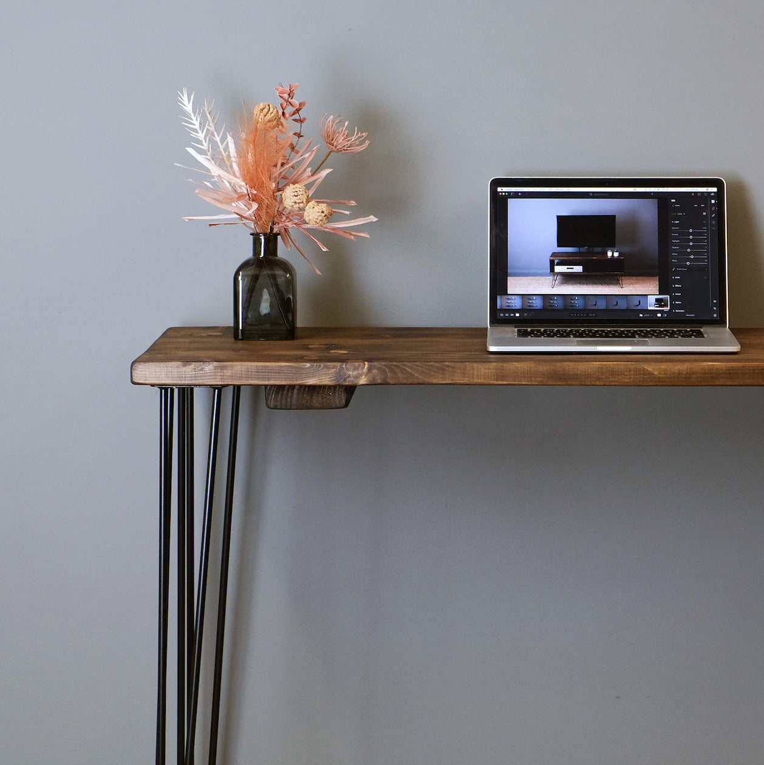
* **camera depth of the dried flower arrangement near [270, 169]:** 182.6 centimetres.
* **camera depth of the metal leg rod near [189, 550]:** 185.4 centimetres.
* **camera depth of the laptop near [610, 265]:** 188.7 centimetres.
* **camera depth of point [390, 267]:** 201.1 centimetres.
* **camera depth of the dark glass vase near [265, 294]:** 185.4 centimetres.
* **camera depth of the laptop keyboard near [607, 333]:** 180.5 centimetres.
